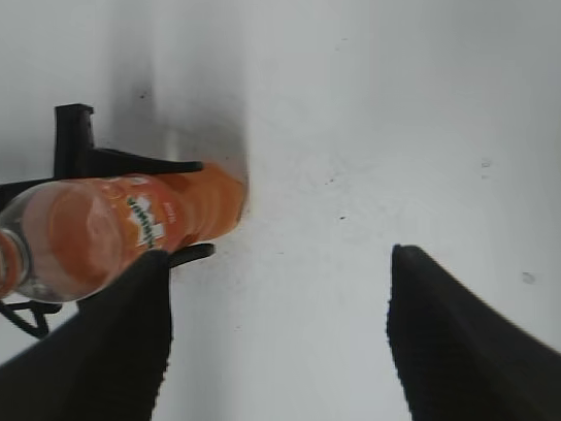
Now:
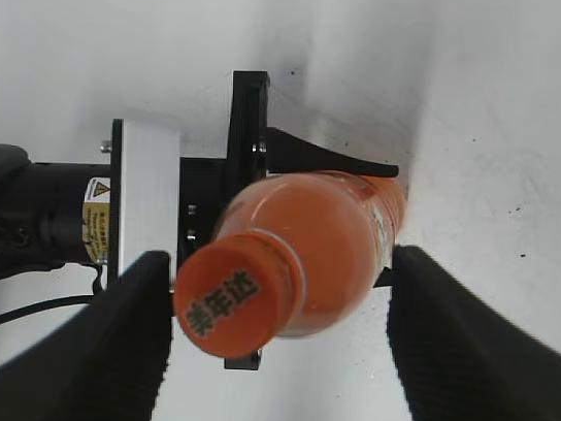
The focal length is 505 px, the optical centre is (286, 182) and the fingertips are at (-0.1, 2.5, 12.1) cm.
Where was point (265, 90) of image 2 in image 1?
[85, 117]
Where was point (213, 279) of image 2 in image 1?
out of view
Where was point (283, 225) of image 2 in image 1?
[16, 219]
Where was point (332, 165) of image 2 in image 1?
[132, 168]
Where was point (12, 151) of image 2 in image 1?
out of view
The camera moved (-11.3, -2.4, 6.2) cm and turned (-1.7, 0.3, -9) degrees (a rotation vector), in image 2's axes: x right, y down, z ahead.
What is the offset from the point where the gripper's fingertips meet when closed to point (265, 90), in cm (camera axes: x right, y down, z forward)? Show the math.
Same point in image 1: (85, 117)
Lens distortion: small
With the camera's turn undone = (85, 117) rotated by (1.7, -0.3, 9) degrees = (95, 70)
Disparity in x = 95 - 265 = -170 px
Pixels from centre = 95 - 286 = -191 px
Depth = (focal length × move right - pixels from centre × move ahead) / disparity = (505 × (-11.3) - (-191) × 6.2) / (-170) = (-5706.5 - (-1184.2)) / (-170) = -4522.3 / (-170) = 26.6 cm
Right of the camera = (x - centre x) × depth / focal length = (265 - 286) × 26.6 / 505 = -1.1 cm
Down from the camera = (y - centre y) × depth / focal length = (90 - 182) × 26.6 / 505 = -4.8 cm
Offset = (right, down, depth) - fingertips = (-1.1, -4.8, 26.6) - (-0.1, 2.5, 12.1) = (-1.0, -7.3, 14.5) cm
Between the fingers? no
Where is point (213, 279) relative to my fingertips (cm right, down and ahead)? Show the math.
Same point in image 1: out of view, so can't triangulate
Estimated depth ≈ 11.9 cm
Right of the camera = (x - centre x) × depth / focal length = (213 - 286) × 11.9 / 505 = -1.7 cm
Down from the camera = (y - centre y) × depth / focal length = (279 - 182) × 11.9 / 505 = 2.3 cm
Offset = (right, down, depth) - fingertips = (-1.7, 2.3, 11.9) - (-0.1, 2.5, 12.1) = (-1.6, -0.2, -0.2) cm
Between the fingers? yes
